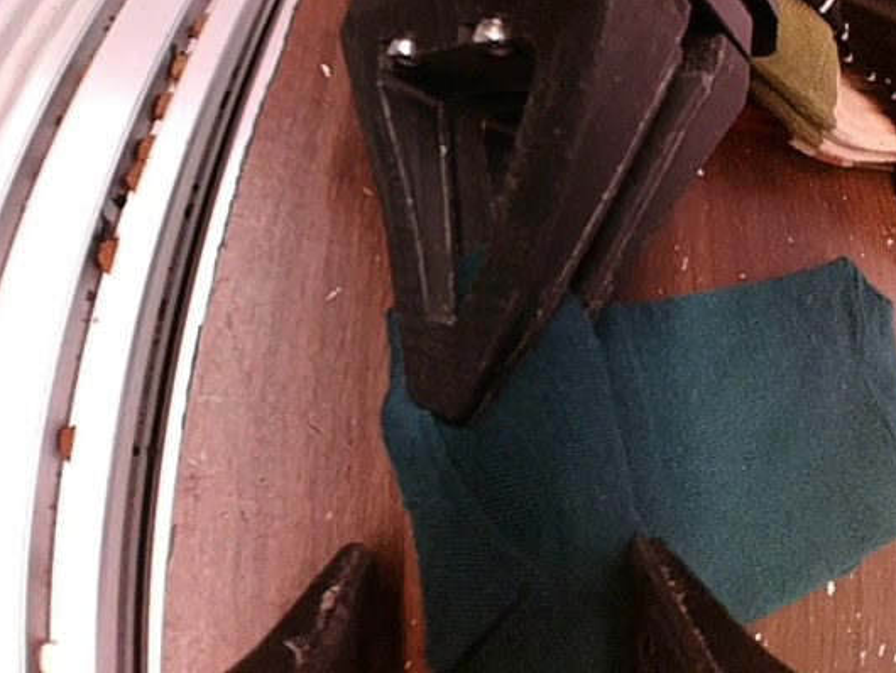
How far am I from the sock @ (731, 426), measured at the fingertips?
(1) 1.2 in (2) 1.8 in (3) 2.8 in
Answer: 3
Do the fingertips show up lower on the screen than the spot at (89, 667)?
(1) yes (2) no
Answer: 2
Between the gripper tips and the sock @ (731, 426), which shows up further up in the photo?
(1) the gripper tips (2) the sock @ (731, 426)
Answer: 2
